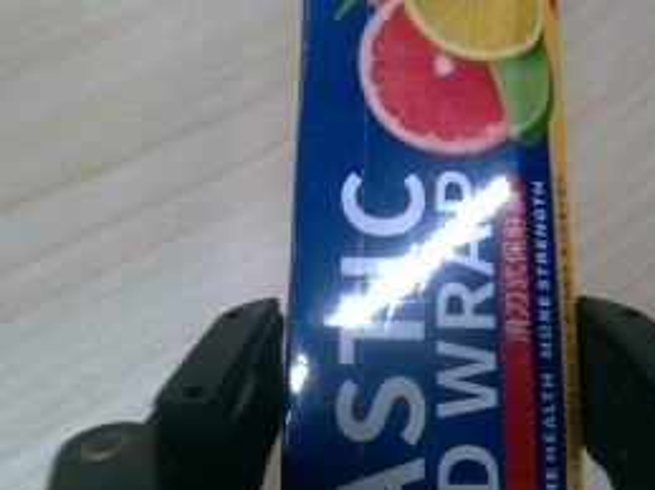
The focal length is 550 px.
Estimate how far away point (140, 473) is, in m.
0.06
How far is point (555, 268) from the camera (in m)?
0.08
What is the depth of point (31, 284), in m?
0.13
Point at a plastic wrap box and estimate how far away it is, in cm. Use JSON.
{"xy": [426, 314], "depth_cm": 7.9}
